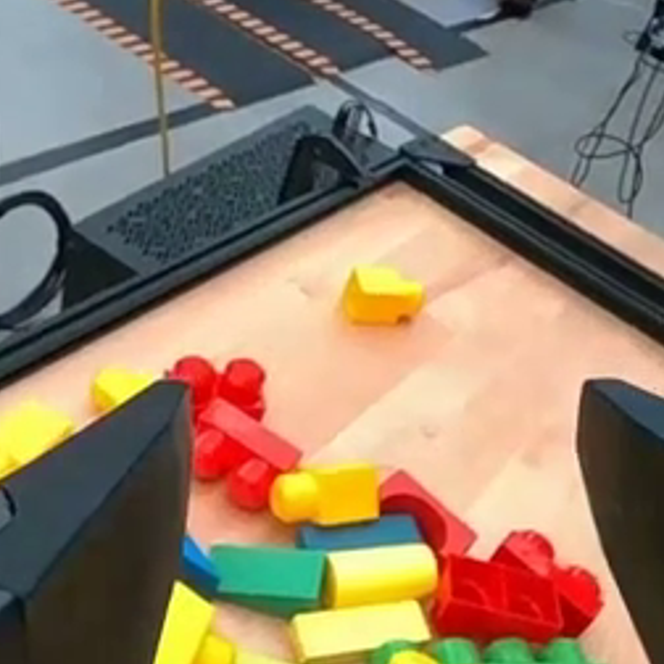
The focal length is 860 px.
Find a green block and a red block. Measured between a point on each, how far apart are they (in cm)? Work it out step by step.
Green block: at (270, 575), depth ≈ 45.1 cm
Red block: at (404, 496), depth ≈ 50.5 cm
Difference in the image plane ≈ 8.2 cm
Depth difference = 50.5 - 45.1 = 5.4 cm
Distance = sqrt(difference in the image plane^2 + depth difference^2) = sqrt(8.2^2 + 5.4^2) = 9.8 cm
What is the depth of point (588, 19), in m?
4.059
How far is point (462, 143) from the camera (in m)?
0.934
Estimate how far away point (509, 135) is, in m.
2.911
